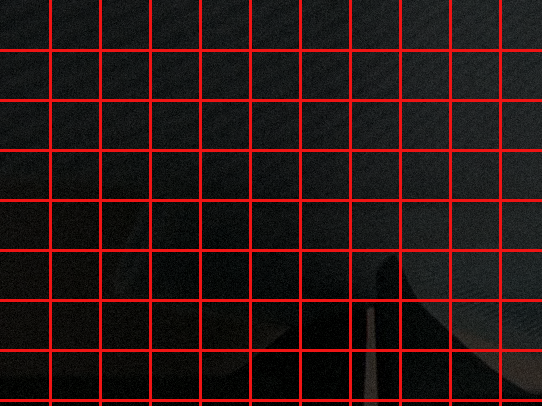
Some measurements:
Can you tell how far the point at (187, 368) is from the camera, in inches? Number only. 5.0
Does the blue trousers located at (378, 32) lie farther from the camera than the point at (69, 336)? no
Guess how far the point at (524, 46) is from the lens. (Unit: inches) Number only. 3.8
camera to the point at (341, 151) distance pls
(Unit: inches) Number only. 3.5
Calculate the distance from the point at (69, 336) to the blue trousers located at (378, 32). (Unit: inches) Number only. 2.7
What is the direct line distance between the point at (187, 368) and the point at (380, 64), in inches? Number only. 2.8
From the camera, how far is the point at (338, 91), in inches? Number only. 3.4
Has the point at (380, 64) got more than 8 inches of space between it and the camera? no
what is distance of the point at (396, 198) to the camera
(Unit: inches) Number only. 3.8
